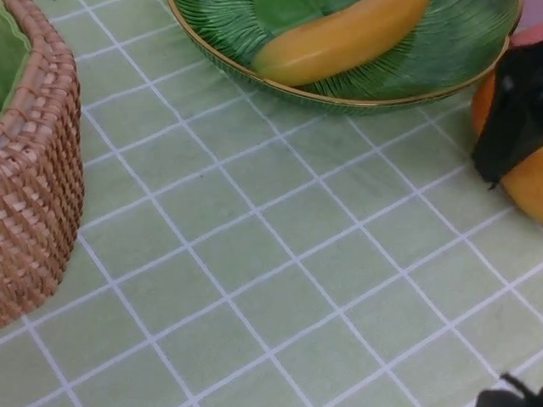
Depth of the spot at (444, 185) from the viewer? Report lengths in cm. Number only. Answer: 49.8
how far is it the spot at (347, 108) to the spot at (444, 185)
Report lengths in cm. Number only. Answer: 8.0
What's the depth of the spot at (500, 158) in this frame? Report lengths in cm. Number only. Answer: 44.8
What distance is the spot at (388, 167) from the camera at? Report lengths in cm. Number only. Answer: 50.1
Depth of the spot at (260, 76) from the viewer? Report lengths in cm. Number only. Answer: 47.5
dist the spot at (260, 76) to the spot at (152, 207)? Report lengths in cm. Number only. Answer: 10.6
